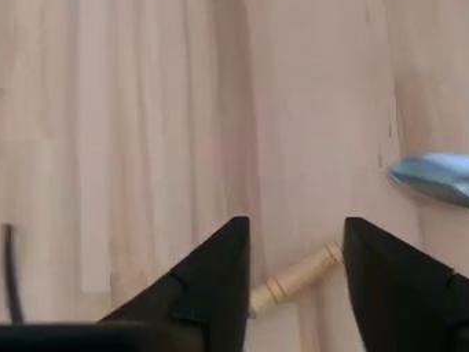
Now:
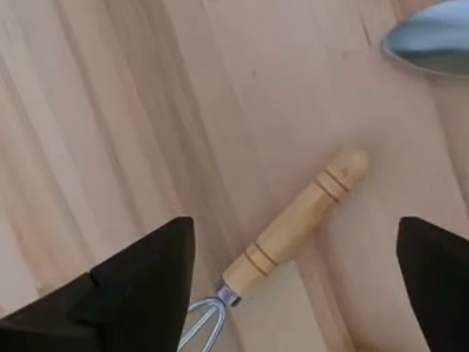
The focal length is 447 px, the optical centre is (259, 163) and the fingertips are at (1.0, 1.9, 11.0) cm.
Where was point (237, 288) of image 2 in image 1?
[256, 308]
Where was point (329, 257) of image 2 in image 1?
[321, 309]
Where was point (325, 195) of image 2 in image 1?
[329, 257]
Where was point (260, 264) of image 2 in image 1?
[276, 294]
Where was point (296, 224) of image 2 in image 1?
[306, 272]
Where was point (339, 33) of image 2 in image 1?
[361, 155]
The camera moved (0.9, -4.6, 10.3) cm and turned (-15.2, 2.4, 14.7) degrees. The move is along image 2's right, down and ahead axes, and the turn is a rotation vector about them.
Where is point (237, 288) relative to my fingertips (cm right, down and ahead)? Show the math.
In image 1: (256, 308)
Lens distortion: small
With the camera's turn undone = (256, 308) rotated by (15.2, -2.4, -14.7) degrees = (258, 184)
Shift in y = 184 - 288 = -104 px
Pixels from centre = 184 - 163 = 21 px
Depth = (focal length × move down - pixels from centre × move ahead) / shift = (447 × (-4.6) - 21 × 10.3) / (-104) = (-2056.2 - 216.3) / (-104) = -2272.5 / (-104) = 21.9 cm
Right of the camera = (x - centre x) × depth / focal length = (237 - 259) × 21.9 / 447 = -1.1 cm
Down from the camera = (y - centre y) × depth / focal length = (288 - 163) × 21.9 / 447 = 6.1 cm
From the fingertips = (right, down, depth) - fingertips = (-1.1, 6.1, 21.9) - (1.0, 1.9, 11.0) = (-2.1, 4.2, 10.9) cm
Is that point where the fingertips would close? no
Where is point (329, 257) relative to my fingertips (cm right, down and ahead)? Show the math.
In image 1: (321, 309)
Lens distortion: small
With the camera's turn undone = (321, 309) rotated by (15.2, -2.4, -14.7) degrees = (318, 169)
Shift in y = 169 - 257 = -88 px
Pixels from centre = 169 - 163 = 6 px
Depth = (focal length × move down - pixels from centre × move ahead) / shift = (447 × (-4.6) - 6 × 10.3) / (-88) = (-2056.2 - 61.8) / (-88) = -2118 / (-88) = 24.1 cm
Right of the camera = (x - centre x) × depth / focal length = (329 - 259) × 24.1 / 447 = 3.8 cm
Down from the camera = (y - centre y) × depth / focal length = (257 - 163) × 24.1 / 447 = 5.1 cm
From the fingertips = (right, down, depth) - fingertips = (3.8, 5.1, 24.1) - (1.0, 1.9, 11.0) = (2.8, 3.2, 13.1) cm
Is that point where the fingertips would close? no
